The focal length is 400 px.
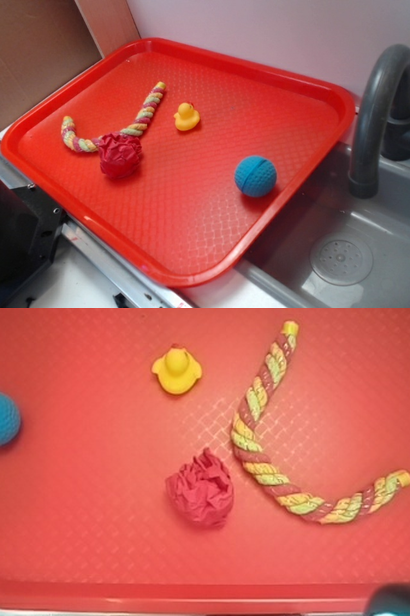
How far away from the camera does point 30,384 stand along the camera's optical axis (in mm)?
306

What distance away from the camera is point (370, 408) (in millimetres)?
293

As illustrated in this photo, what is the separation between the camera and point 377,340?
0.989 feet

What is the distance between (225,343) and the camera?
0.304 metres

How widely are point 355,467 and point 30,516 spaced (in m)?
0.241

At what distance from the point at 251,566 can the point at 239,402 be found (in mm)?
119

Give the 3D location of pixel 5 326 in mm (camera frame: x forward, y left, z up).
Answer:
(315, 158, 107)

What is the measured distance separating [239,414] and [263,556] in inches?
4.06

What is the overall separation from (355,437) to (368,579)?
10.3cm

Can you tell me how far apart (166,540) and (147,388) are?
11.3 centimetres

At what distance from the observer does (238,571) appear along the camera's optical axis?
277 mm

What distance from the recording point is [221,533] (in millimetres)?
281

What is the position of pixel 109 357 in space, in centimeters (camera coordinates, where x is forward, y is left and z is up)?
(30.6, 7.2, 7.9)

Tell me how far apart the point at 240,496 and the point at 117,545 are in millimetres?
96

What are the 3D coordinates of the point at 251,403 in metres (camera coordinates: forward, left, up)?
(0.288, -0.034, 0.042)

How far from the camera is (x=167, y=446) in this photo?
29.3 centimetres

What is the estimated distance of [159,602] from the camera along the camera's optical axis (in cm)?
26.3

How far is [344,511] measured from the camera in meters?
0.273
